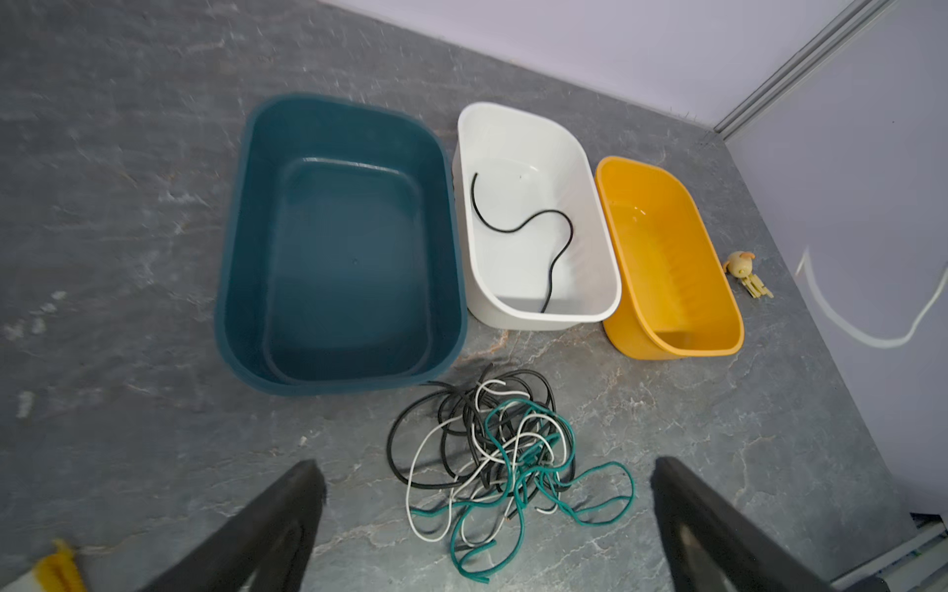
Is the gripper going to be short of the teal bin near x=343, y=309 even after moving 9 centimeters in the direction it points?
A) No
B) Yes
B) Yes
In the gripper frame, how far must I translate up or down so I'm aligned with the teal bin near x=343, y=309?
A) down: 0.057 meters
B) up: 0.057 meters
A) down: 0.057 meters
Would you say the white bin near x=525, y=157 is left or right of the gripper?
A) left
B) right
B) right
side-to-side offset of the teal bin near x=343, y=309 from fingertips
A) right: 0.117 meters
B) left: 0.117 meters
B) left: 0.117 meters
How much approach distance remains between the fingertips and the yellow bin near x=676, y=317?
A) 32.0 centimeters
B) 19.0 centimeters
A) 32.0 centimeters
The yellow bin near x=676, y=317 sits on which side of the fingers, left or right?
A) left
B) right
B) right
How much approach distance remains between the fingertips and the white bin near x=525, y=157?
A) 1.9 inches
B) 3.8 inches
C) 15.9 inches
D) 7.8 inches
C) 15.9 inches
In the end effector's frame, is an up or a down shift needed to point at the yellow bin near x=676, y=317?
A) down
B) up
A) down
